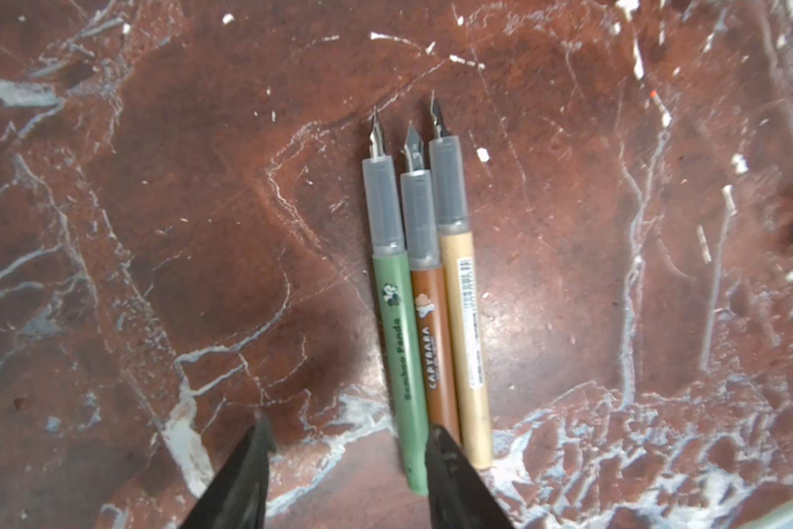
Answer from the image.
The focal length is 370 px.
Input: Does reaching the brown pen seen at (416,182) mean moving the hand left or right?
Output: right
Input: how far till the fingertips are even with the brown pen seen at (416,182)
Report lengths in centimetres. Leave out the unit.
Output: 5.7
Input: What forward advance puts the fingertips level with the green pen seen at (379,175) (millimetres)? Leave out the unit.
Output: 55
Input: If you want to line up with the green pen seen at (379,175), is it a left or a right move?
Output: right
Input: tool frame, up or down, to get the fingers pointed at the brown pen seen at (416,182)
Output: up
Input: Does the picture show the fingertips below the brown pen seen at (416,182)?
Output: yes
